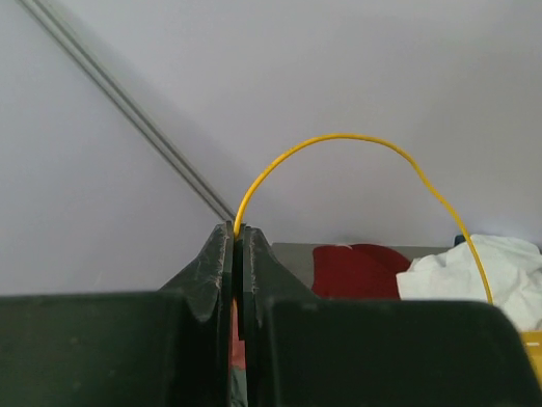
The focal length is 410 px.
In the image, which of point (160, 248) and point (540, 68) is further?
point (160, 248)

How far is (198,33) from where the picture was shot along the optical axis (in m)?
0.605

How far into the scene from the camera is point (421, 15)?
45.1 centimetres

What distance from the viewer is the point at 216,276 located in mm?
93

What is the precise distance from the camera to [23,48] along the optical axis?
68.7 centimetres

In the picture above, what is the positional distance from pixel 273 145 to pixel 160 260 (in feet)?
1.190

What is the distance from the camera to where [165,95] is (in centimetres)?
75.8

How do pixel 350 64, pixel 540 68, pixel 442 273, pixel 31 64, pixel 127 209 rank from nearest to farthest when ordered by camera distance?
pixel 540 68 → pixel 350 64 → pixel 442 273 → pixel 31 64 → pixel 127 209

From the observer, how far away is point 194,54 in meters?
0.643

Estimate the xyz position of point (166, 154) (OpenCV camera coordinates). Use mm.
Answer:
(-230, -109, 880)

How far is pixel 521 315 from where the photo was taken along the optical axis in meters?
0.569

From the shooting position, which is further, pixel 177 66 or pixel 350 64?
pixel 177 66

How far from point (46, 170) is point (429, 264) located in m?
0.685

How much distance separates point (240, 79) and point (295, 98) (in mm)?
96

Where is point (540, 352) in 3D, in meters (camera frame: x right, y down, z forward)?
(0.352, 0.195, 0.557)

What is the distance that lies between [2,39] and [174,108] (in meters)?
0.316

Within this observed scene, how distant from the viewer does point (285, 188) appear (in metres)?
0.829

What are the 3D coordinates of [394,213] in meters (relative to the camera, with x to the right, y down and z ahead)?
(0.220, 0.017, 0.744)

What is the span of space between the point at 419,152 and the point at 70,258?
63.4cm

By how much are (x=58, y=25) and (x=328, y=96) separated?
0.516 m

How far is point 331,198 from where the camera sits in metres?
0.792

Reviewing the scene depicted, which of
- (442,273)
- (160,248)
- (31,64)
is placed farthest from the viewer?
(160,248)

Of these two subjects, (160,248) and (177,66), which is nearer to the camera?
(177,66)
